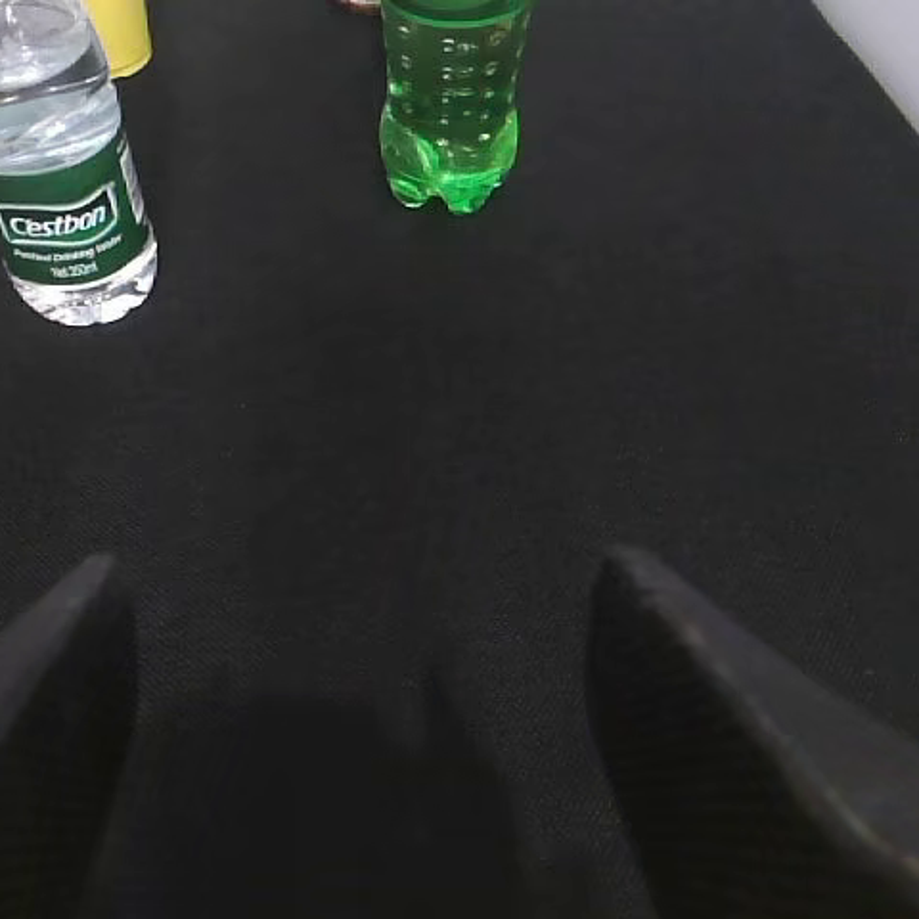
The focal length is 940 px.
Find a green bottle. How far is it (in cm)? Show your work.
Location: (452, 98)
Edges: (384, 105), (518, 107)
Size in the image = sqrt((518 - 384)^2 + (107 - 105)^2) = 134 px
True size: about 5.4 cm
Distance from the camera = focal length * true size / size in the image = 940 * 5.4 / 134 = 37.9 cm
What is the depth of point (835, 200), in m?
0.396
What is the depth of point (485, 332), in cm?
35.0
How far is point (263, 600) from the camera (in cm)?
28.3
